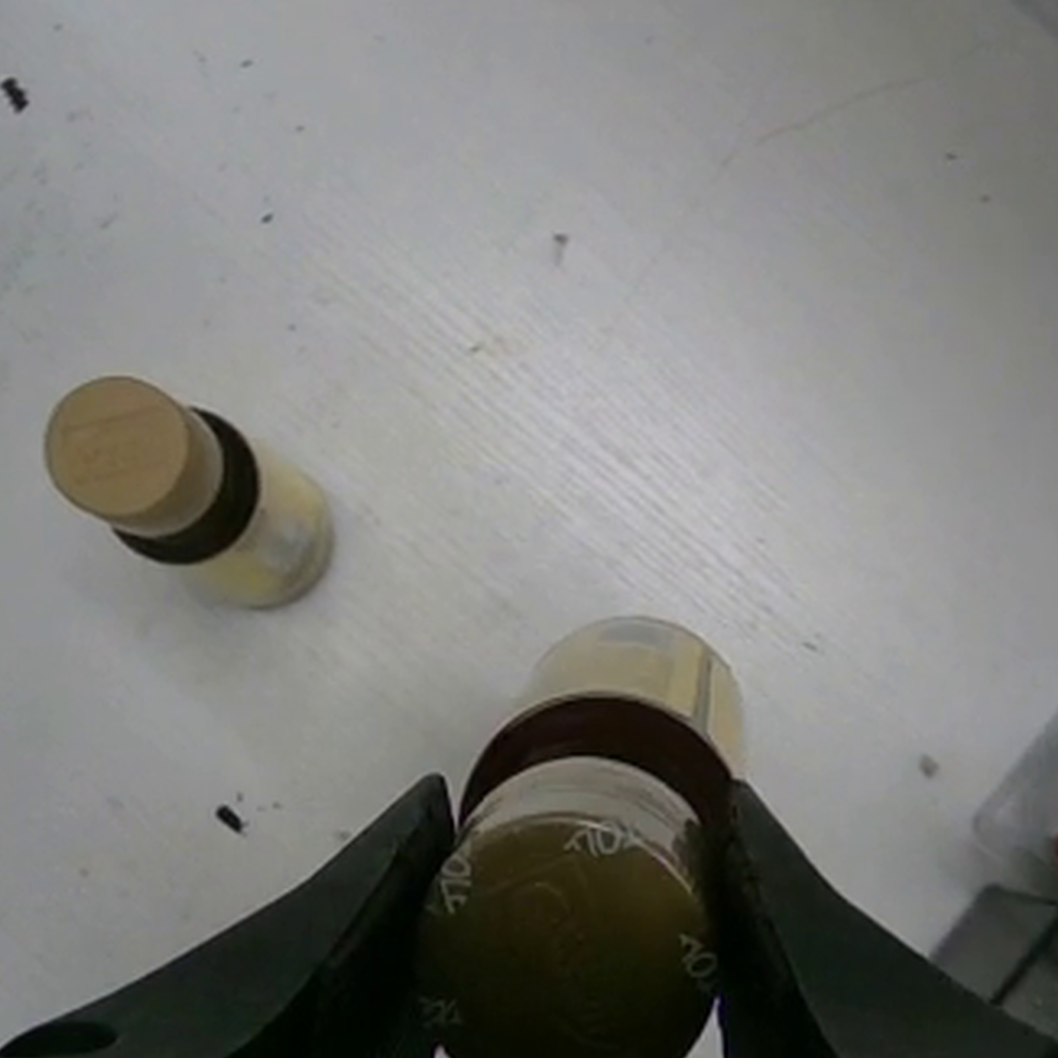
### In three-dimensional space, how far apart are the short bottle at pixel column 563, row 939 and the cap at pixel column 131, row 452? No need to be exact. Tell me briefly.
I get 17 centimetres.

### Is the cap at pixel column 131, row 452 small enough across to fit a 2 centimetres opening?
no

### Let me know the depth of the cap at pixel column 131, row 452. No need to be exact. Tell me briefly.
Maybe 25 centimetres.

